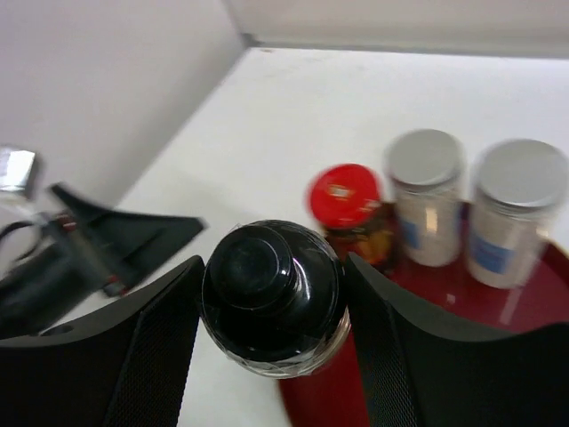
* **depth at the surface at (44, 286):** 26.9 centimetres.
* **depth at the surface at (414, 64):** 55.8 centimetres.
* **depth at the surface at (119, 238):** 28.0 centimetres.
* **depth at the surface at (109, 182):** 70.3 centimetres.
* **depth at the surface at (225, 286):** 11.2 centimetres.
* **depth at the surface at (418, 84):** 53.3 centimetres.
